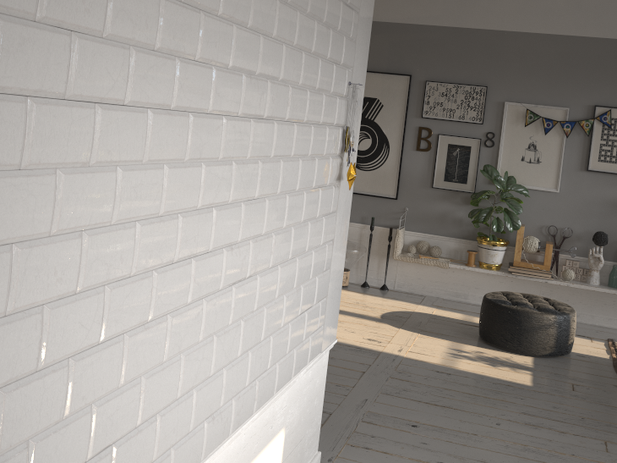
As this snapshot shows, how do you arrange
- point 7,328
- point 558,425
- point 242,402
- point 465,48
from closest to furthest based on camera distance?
point 7,328 < point 242,402 < point 558,425 < point 465,48

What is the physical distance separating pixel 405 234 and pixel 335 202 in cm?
438

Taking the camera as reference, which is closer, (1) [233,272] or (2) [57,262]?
(2) [57,262]

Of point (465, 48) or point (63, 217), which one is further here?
point (465, 48)

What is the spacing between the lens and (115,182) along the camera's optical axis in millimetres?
1484

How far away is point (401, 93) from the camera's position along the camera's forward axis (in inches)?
285

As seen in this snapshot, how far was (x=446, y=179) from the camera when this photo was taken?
720cm

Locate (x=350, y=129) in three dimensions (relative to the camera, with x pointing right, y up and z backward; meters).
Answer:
(0.18, 0.44, -3.16)

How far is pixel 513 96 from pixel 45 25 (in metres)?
6.27

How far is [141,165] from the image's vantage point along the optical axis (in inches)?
62.3

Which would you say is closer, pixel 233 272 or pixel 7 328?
pixel 7 328

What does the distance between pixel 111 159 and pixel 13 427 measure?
498 millimetres

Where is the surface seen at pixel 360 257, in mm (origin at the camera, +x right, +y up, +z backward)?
(503, -247, -7287)

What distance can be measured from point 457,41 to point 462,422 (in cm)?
403

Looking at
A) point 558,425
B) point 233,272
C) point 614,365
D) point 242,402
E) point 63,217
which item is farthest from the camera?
point 614,365

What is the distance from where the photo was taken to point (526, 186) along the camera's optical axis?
6.98m

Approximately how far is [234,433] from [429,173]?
5.22 metres

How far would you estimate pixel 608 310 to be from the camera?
691 centimetres

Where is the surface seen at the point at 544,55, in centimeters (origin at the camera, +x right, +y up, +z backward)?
(221, 164, -681)

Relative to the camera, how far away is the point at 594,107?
6.70 metres

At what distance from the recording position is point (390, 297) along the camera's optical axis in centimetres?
713

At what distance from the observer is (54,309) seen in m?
1.37

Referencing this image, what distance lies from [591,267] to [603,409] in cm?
225
